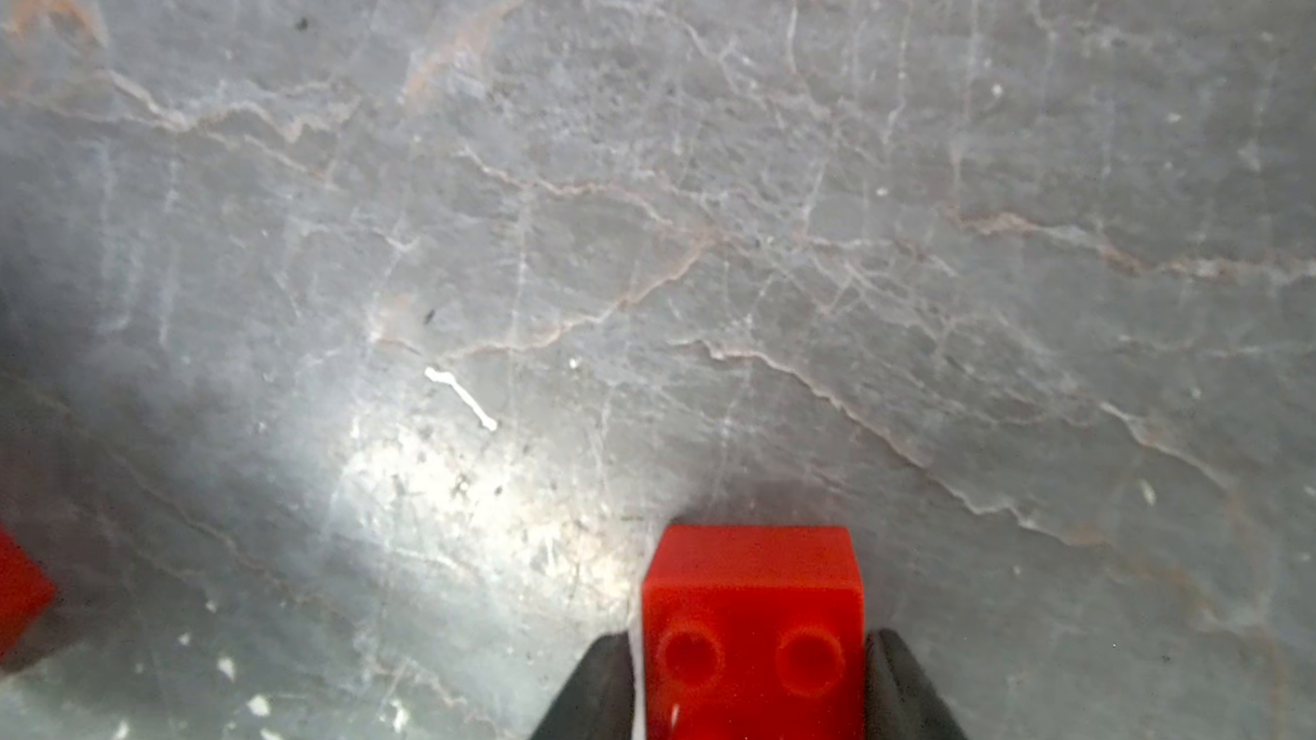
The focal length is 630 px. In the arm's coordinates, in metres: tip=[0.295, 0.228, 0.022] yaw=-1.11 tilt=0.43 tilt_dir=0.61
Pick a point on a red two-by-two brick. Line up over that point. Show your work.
Red two-by-two brick: pixel (753, 594)
Going straight down, the gripper lands at: (749, 664)
Gap right in the picture ~ 0.001 m
Gap up in the picture ~ 0.014 m
Picture right, in the arm's axes = (cos(yaw), sin(yaw)) = (cos(-1.11), sin(-1.11)) = (0.445, -0.896)
Picture up, in the arm's axes = (-sin(yaw), cos(yaw)) = (0.896, 0.445)
Move = gap right * picture right + gap up * picture up = 0.001 * (0.445, -0.896) + 0.014 * (0.896, 0.445) = (0.013, 0.005) m
Goal = tip + move = (0.295, 0.228) + (0.013, 0.005) = (0.308, 0.233) m
Length of the move = sqrt(0.013**2 + 0.005**2) = 0.014 m
Lined up to begin with (within 0.02 m)? 0.014 < 0.02, so yes
